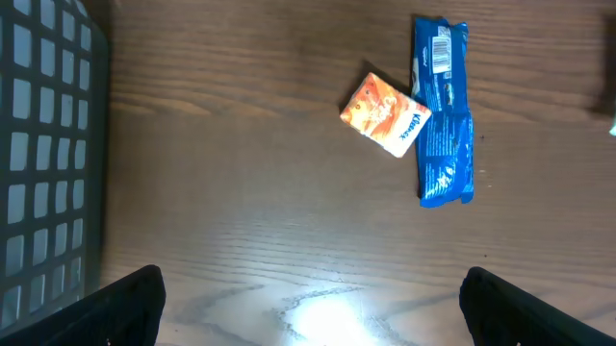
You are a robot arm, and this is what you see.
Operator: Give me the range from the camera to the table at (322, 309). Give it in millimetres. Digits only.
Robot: 335
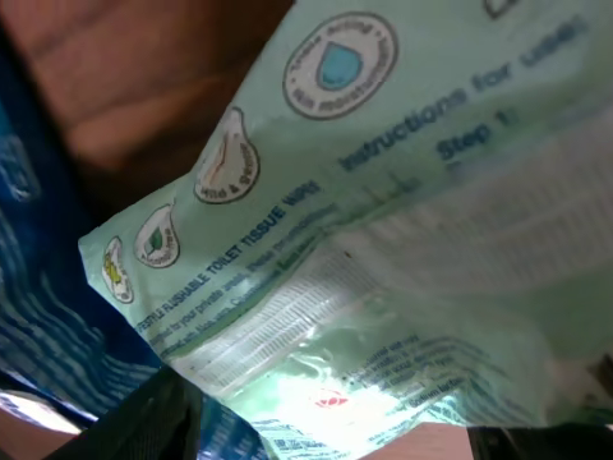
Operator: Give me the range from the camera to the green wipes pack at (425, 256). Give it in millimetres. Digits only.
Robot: 59
